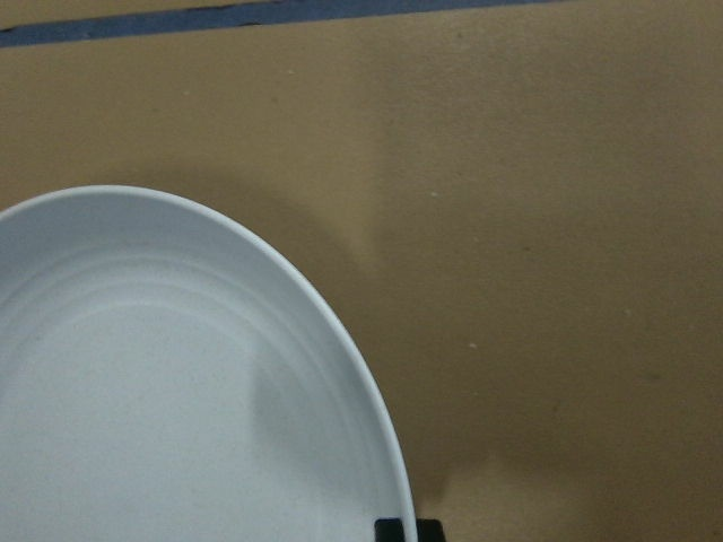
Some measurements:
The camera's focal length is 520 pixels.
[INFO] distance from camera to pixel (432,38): 197 millimetres
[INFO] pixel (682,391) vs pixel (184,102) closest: pixel (682,391)
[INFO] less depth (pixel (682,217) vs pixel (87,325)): pixel (682,217)
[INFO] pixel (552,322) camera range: 180 millimetres
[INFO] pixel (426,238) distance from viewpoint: 191 millimetres
